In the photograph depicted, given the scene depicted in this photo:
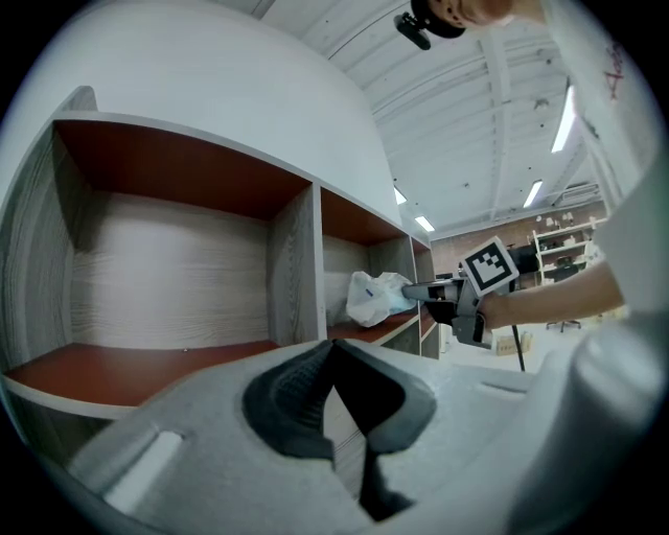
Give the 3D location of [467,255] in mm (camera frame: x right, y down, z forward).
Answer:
(196, -16, 193)

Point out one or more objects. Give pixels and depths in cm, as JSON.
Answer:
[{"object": "pack", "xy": [375, 295], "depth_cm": 23.5}]

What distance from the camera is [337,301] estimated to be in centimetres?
35.0

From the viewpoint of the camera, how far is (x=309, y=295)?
0.523ft

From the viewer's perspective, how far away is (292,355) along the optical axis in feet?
0.282

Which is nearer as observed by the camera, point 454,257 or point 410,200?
point 410,200

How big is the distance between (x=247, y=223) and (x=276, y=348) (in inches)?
7.72

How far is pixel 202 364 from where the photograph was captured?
12.0 centimetres

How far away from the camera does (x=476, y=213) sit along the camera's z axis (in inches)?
134.51

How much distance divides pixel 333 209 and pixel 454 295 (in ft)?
0.780

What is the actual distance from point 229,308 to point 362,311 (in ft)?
0.654

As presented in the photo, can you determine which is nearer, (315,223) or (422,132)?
(315,223)

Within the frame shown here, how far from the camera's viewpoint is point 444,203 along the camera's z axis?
120.26 inches

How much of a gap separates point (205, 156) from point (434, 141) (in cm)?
255.2

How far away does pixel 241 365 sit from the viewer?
70 mm

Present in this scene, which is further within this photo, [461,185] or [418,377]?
[461,185]

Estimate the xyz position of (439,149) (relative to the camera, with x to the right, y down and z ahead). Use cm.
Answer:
(146.7, -164.1, 167.9)

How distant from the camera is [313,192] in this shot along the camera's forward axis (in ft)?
0.560
